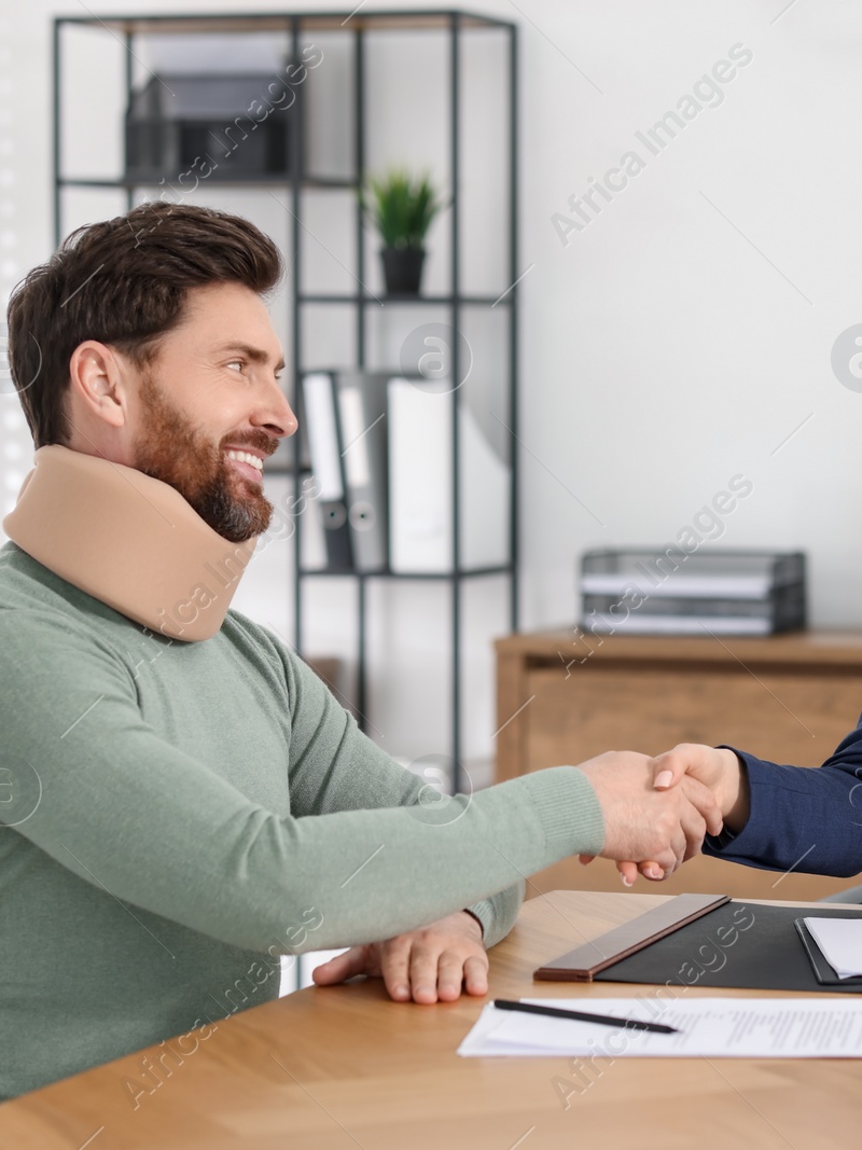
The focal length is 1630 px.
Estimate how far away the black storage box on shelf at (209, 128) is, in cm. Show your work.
Edges: (125, 128), (290, 128)
Actual span: about 36.0 cm
Span in pixels = 290 - 125 = 165 px
Distance = focal length * actual span / span in pixels = 1630 * 36.0 / 165 = 355.6 cm
